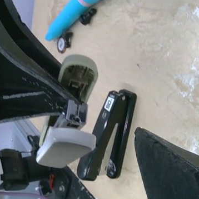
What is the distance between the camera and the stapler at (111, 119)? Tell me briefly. Depth: 35.9 centimeters.
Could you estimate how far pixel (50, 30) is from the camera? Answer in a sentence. The depth is 51.1 centimeters.
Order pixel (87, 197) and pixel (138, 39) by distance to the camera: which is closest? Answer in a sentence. The closer one is pixel (138, 39).
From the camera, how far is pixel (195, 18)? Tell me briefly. Somewhere near 29.7 centimeters.
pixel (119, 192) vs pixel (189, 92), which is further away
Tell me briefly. Looks like pixel (119, 192).
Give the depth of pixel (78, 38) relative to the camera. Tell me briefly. Roughly 48.5 centimeters.
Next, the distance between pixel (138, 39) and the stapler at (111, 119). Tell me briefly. About 12.3 centimeters apart.
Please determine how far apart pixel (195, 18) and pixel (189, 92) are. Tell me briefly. Approximately 8.7 centimeters.
